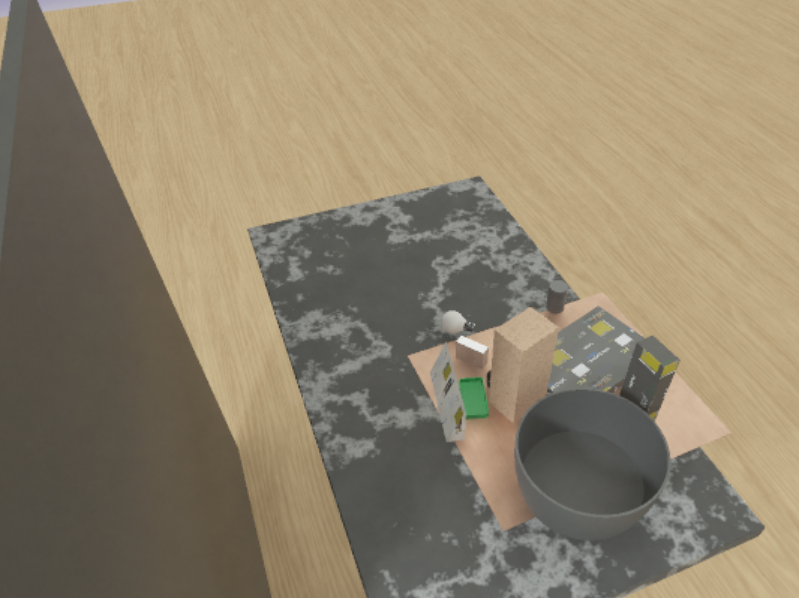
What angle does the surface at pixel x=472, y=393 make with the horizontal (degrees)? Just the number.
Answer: 0
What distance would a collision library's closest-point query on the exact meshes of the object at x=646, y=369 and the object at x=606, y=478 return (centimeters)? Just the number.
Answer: 1.4
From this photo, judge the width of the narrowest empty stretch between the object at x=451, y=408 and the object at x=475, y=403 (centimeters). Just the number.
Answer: 0.7
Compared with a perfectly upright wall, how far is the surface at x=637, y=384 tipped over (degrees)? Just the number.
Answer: 0
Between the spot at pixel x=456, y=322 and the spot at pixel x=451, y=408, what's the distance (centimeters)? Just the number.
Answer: 18.2
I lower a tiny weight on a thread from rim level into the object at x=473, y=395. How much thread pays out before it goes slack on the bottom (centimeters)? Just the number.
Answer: 0.8
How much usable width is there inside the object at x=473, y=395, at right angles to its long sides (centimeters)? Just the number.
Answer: 3.5
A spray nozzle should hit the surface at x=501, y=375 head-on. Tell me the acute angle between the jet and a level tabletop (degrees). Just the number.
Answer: 0
